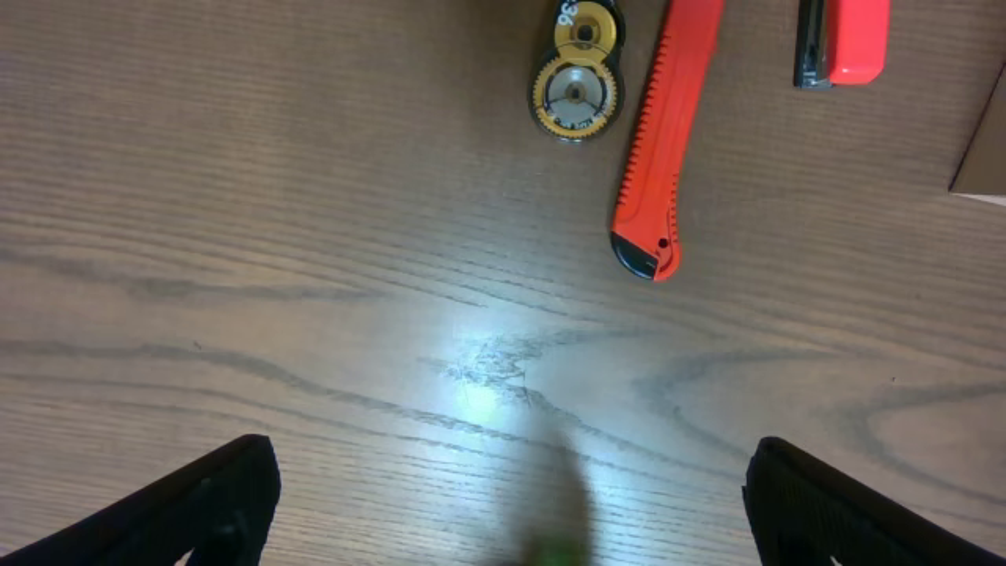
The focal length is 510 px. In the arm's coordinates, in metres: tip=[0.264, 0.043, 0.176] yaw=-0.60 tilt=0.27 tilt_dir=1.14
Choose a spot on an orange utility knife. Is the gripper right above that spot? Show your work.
Orange utility knife: at (645, 227)
Going straight down, the gripper lands at: (520, 281)
Gap right in the image ≈ 0.062 m
Gap up in the image ≈ 0.032 m
Image right, in the arm's axes = (cos(yaw), sin(yaw)) = (cos(-0.60), sin(-0.60)) = (0.825, -0.565)
Image up, in the arm's axes = (-sin(yaw), cos(yaw)) = (0.565, 0.825)
Move = gap right · image right + gap up · image up = 0.062 · (0.825, -0.565) + 0.032 · (0.565, 0.825) = (0.069, -0.009) m
Goal = tip + move = (0.264, 0.043) + (0.069, -0.009) = (0.333, 0.034) m
Distance to move = √(0.069² + (-0.009)²) = 0.070 m
Lined up (within 0.02 m)? 0.070 ≥ 0.02, so no
